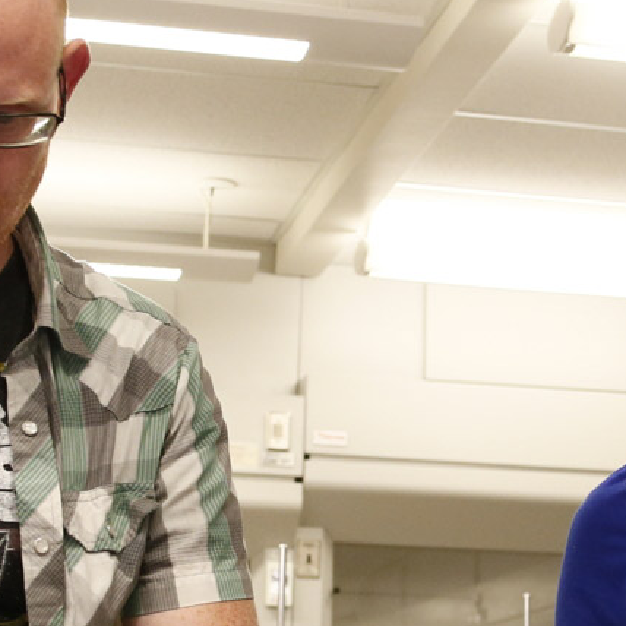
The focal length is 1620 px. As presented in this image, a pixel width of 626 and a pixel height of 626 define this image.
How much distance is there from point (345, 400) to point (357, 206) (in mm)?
664

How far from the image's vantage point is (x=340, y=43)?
3.46 metres

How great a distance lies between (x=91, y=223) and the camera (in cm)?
563

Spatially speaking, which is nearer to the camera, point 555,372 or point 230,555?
point 230,555

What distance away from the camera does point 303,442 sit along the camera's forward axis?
5251 millimetres

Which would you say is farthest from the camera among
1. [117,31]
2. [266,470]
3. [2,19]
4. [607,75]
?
[266,470]

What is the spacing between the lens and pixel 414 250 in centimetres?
552

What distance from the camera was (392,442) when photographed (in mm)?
5217

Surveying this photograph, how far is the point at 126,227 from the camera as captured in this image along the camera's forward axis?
567 cm

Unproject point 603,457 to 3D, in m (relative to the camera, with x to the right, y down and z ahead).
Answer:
(0.97, 0.48, 5.37)

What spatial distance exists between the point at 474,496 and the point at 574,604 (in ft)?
12.5

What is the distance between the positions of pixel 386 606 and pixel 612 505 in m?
4.36

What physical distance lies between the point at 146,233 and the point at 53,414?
4374mm

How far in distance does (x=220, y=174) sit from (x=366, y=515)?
124 cm

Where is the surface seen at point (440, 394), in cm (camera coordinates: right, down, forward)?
(42, 27, 531)

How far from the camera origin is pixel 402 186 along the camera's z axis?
5193mm

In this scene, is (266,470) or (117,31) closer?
(117,31)

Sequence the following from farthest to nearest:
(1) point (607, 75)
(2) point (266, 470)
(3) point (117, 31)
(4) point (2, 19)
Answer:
1. (2) point (266, 470)
2. (1) point (607, 75)
3. (3) point (117, 31)
4. (4) point (2, 19)

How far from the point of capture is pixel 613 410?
5.44m

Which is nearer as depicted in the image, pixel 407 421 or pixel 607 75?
pixel 607 75

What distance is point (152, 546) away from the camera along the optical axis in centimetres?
140

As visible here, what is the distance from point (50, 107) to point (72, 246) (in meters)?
3.27

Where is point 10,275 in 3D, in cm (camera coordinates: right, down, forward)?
(-27, -3, 144)
